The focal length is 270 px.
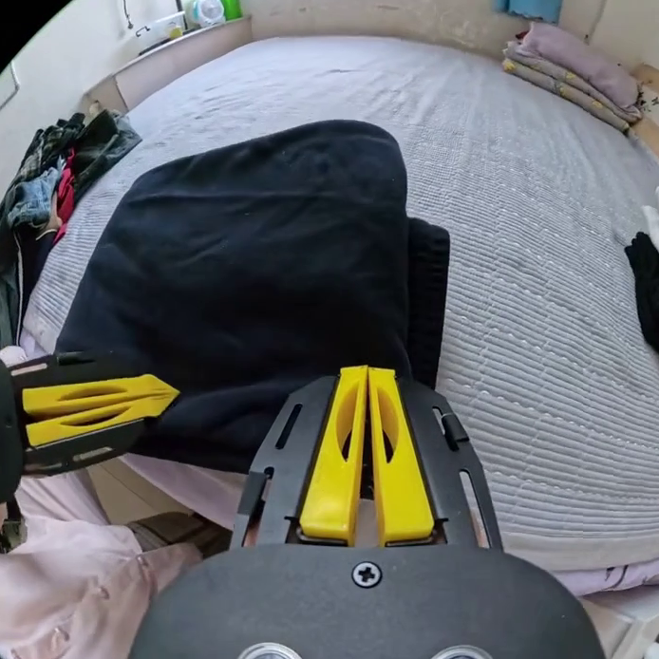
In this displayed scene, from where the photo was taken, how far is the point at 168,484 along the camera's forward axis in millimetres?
238

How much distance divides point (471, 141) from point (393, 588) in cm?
65.0

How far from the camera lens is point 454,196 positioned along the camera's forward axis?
1.142ft

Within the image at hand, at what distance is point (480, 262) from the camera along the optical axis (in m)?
0.292

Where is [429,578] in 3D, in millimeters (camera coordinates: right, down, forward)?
(18, 48, 34)

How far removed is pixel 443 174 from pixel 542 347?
0.312 m

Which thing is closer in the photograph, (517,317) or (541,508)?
(541,508)

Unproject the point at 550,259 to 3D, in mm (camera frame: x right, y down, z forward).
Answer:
(303, -111, 288)

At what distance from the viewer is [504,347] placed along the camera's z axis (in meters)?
0.242

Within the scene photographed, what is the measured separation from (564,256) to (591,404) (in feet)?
0.724

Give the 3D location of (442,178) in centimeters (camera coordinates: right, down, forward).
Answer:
(16.8, -24.7, 36.9)

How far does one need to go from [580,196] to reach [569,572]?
649mm

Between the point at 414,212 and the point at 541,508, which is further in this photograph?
the point at 414,212

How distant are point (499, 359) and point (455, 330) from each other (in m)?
0.057

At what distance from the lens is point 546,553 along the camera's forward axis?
0.147 meters

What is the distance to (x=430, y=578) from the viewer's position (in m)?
0.034

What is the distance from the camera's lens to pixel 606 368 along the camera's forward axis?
21.2 cm

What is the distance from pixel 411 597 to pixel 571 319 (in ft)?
1.196

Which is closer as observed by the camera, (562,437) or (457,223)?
(562,437)

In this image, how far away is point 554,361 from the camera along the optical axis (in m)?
0.227

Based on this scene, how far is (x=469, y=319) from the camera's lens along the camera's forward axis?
0.259 m
